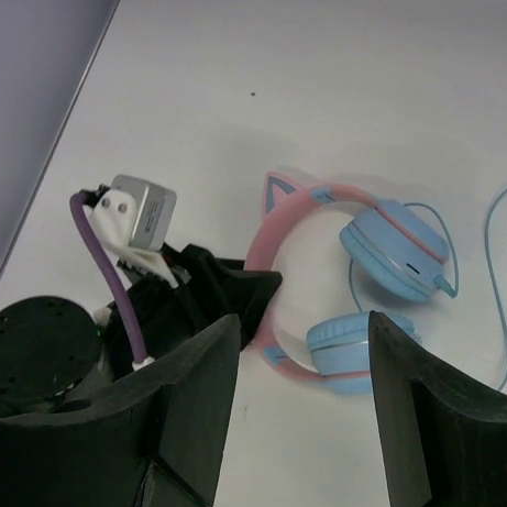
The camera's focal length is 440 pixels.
Considering only the image's vertical axis, the way the pointed triangular cat ear lies from the round ear cup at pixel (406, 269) is up.
Sideways direction for the round ear cup to reach alignment with the gripper, in image terms: left.
the pointed triangular cat ear is the destination; in depth from the camera, the round ear cup goes farther
The pointed triangular cat ear, when compared with the round ear cup in the photo, sits on the left.
